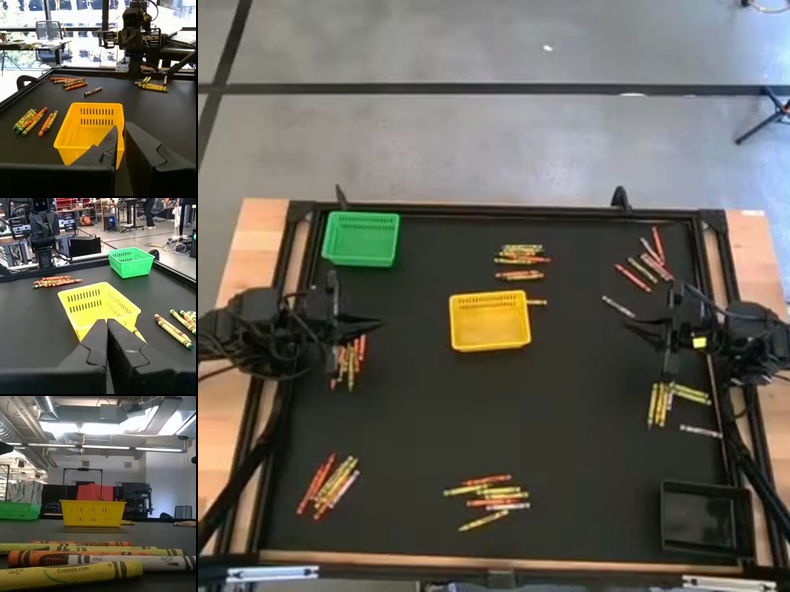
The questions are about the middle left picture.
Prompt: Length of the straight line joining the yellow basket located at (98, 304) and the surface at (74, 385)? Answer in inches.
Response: 16.2 inches

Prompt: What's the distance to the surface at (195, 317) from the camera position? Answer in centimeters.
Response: 38.2 centimeters

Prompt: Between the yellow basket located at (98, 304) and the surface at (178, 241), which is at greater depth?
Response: The surface at (178, 241)

